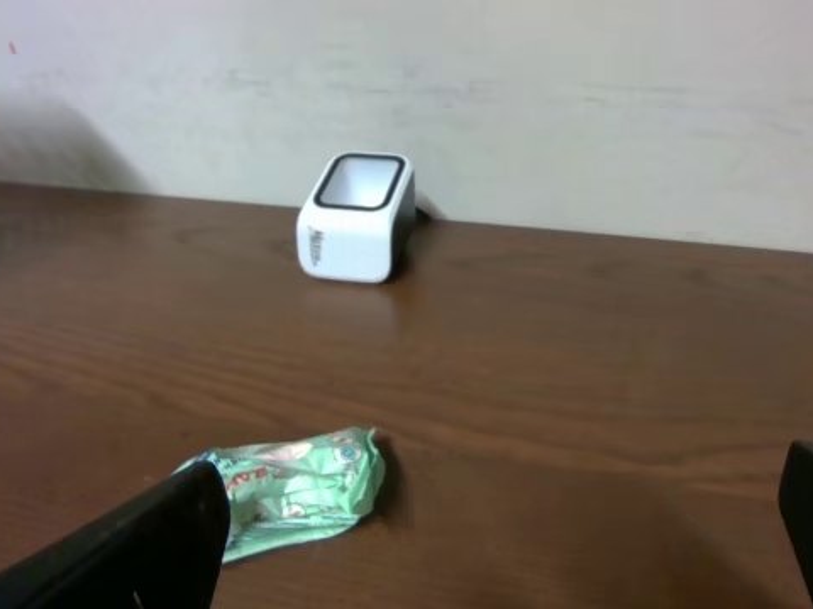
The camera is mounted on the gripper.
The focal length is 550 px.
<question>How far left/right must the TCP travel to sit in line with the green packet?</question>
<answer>left 89 mm</answer>
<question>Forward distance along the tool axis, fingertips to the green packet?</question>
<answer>125 mm</answer>
